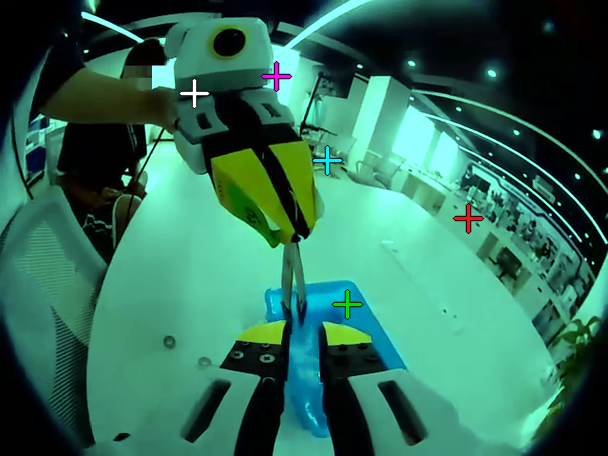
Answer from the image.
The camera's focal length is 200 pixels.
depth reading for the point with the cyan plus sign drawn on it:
3.17 m.
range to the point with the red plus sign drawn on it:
1.84 m.
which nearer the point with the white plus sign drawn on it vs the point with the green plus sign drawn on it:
The point with the white plus sign drawn on it.
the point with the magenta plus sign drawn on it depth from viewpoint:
2.94 m.
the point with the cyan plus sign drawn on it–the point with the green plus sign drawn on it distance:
3.19 m.
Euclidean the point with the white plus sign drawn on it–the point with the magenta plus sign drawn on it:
4.05 m.
